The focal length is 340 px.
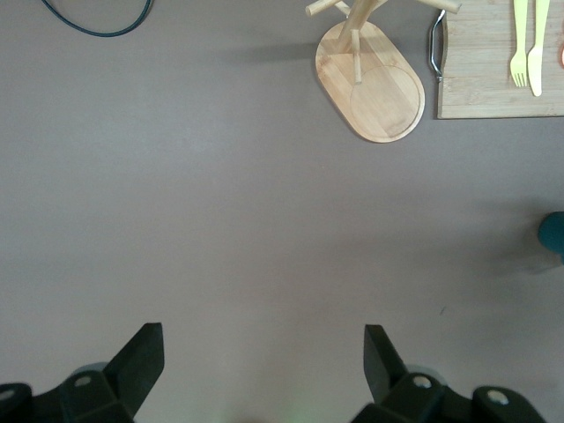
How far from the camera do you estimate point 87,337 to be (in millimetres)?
664

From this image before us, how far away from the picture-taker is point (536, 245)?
63.1 cm

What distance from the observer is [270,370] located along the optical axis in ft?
2.21

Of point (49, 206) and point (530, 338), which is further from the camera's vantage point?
point (530, 338)

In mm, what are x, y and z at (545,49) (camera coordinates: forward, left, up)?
(558, -428, 272)

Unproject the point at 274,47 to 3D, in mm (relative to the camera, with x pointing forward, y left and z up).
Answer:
(575, 17, 284)

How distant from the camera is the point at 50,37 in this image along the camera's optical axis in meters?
0.57

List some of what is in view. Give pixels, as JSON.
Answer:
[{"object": "cup", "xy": [554, 236]}]

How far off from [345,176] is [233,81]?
0.26 meters

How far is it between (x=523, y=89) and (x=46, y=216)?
34.24 inches

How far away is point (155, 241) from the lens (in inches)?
24.87

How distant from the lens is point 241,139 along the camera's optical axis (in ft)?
1.97

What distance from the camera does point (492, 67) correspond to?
56.3cm

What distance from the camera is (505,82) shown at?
1.861ft

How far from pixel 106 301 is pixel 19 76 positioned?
42.6 centimetres

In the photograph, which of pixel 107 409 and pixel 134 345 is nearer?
pixel 107 409

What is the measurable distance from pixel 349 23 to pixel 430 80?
0.21 m

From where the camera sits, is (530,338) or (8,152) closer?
(8,152)
